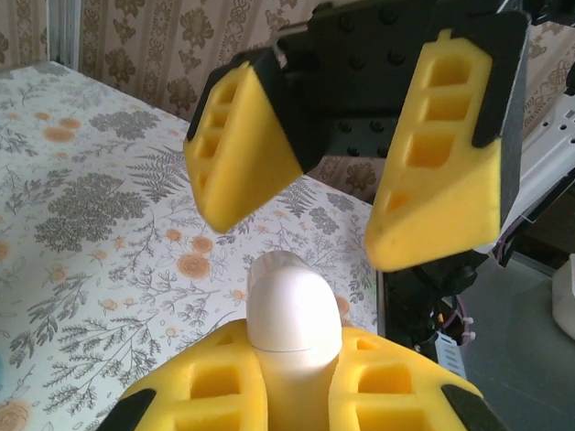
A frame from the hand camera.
(1) Note to self: check how much farther point (x=351, y=92) is from the camera than point (x=417, y=35). [mm]
Solution: 32
(2) Of the two, the white charging case at pixel (x=293, y=307) and point (x=195, y=283), which one is farther back?
Solution: point (x=195, y=283)
(3) Point (x=433, y=37) or point (x=189, y=171), farther from camera?
Solution: point (x=189, y=171)
